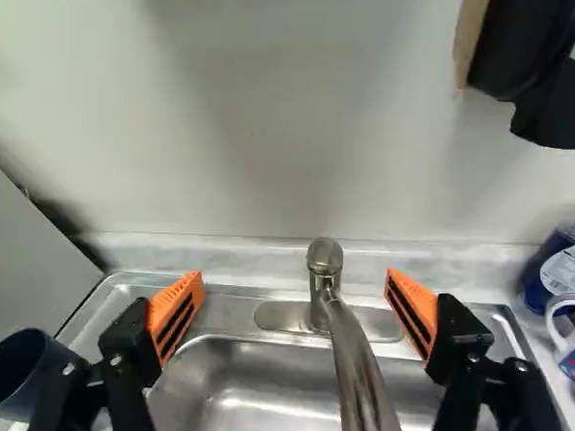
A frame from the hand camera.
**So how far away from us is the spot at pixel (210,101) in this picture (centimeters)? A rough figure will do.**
30

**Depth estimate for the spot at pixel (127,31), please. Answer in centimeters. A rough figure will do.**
26

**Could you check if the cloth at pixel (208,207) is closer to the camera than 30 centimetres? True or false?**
can't see any cloth

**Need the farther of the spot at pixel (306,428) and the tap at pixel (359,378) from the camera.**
spot at pixel (306,428)

